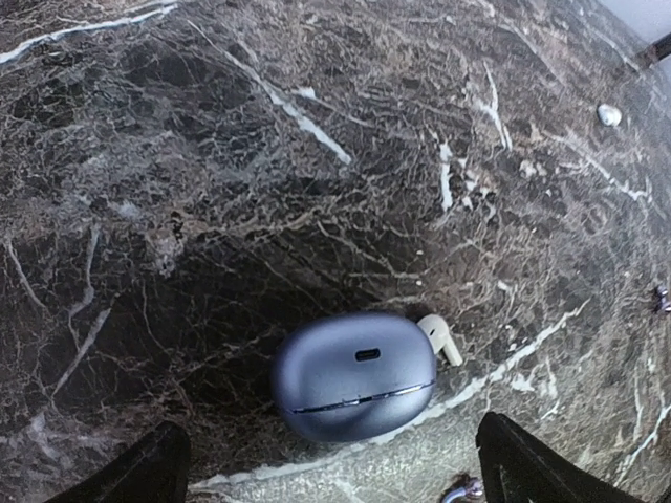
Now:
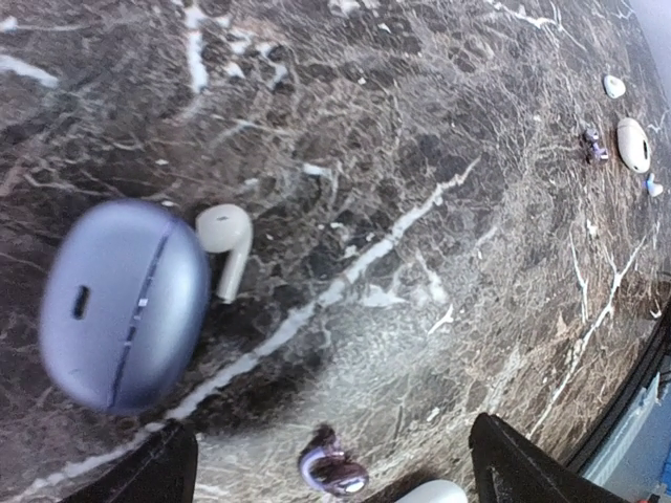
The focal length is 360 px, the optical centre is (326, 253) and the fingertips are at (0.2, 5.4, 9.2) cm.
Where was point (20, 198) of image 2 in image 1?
[308, 238]
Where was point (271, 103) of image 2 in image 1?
[485, 233]
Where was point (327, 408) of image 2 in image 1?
[472, 459]
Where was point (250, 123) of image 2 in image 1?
[473, 243]
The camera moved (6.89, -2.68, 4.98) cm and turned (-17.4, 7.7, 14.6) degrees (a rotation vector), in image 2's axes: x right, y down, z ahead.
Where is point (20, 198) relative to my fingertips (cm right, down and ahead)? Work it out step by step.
Match in image 1: (308, 238)
Lens distortion: too large to triangulate
Depth ≈ 8.9 cm
Right of the camera ≈ -10.3 cm
Down from the camera ≈ -1.8 cm
Offset = (right, down, depth) - fingertips = (-10.3, -1.8, 8.9) - (0.2, 5.4, 9.2) = (-10.5, -7.2, -0.3) cm
Between the fingers? no
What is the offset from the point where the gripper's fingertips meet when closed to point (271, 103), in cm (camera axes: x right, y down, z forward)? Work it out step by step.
Match in image 1: (485, 233)
Lens distortion: too large to triangulate
Depth ≈ 12.3 cm
Right of the camera ≈ -2.0 cm
Down from the camera ≈ -5.5 cm
Offset = (right, down, depth) - fingertips = (-2.0, -5.5, 12.3) - (0.2, 5.4, 9.2) = (-2.2, -10.9, 3.1) cm
Between the fingers? no
